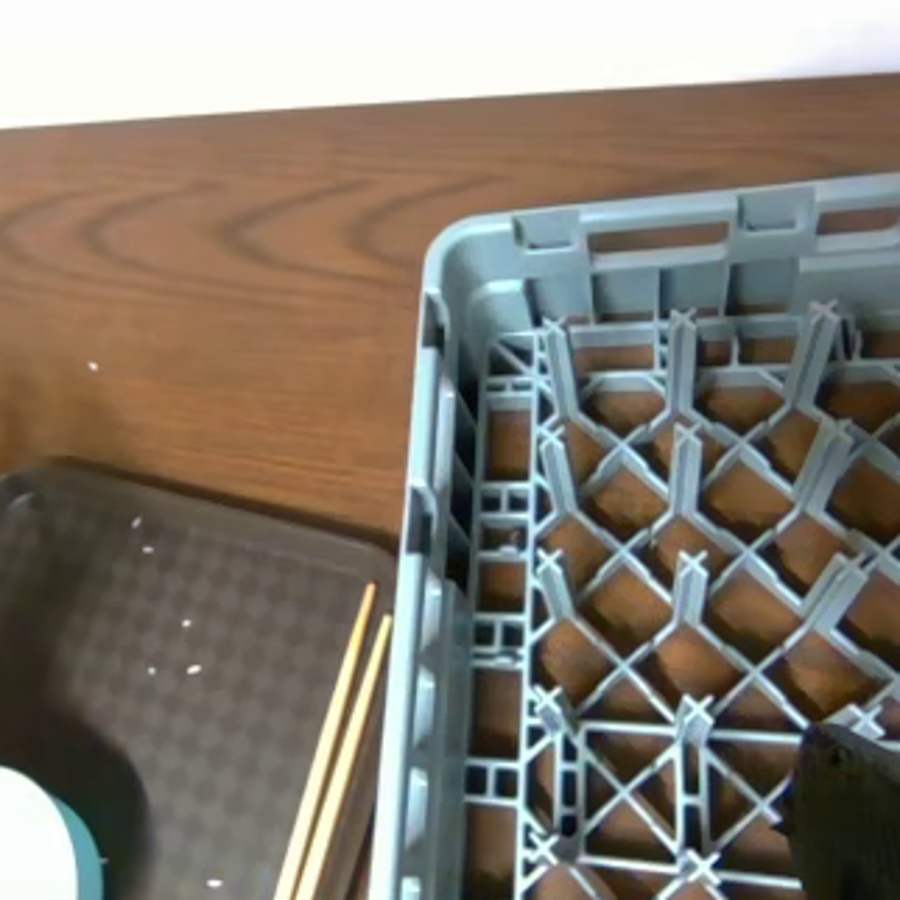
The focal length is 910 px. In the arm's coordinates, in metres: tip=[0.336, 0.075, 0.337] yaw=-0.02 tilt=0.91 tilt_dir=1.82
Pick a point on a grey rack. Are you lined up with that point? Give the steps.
Grey rack: pixel (803, 398)
Going straight down, the gripper lands at: (581, 879)
Error right in the image ≈ 0.122 m
Error up in the image ≈ 0.203 m
Image right, in the arm's axes = (cos(yaw), sin(yaw)) = (cos(-0.02), sin(-0.02)) = (1.000, -0.020)
Image up, in the arm's axes = (-sin(yaw), cos(yaw)) = (0.020, 1.000)
Move = error right · image right + error up · image up = 0.122 · (1.000, -0.020) + 0.203 · (0.020, 1.000) = (0.126, 0.201) m
Target = tip + move = (0.336, 0.075) + (0.126, 0.201) = (0.462, 0.276) m
Distance to move = √(0.126² + 0.201²) = 0.237 m
Lined up (within 0.02 m)? 0.237 ≥ 0.02, so no
